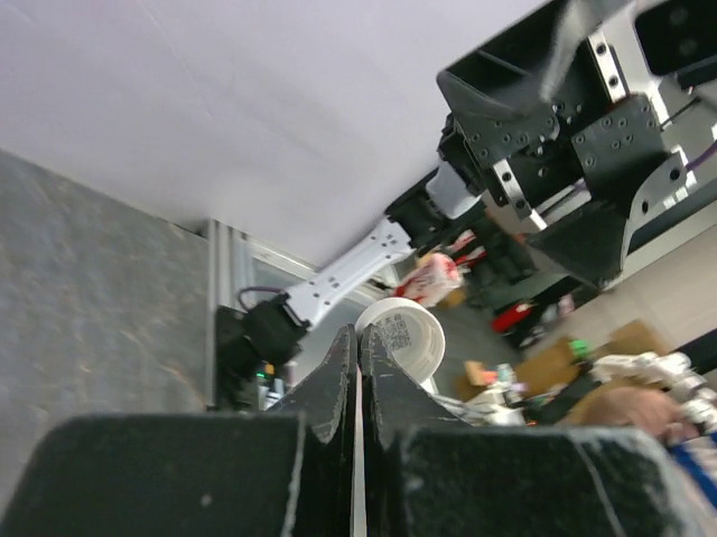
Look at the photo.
- At what distance from the camera does the surface at (700, 67) appear? Tell me briefly.
- Depth: 0.248 m.
- At what distance from the camera does the surface at (617, 313) appear? Tell me briefly.
- Depth: 3.763 m.
- At what distance from the camera does the surface at (486, 310) appear? Tell me briefly.
- Depth: 4.336 m.
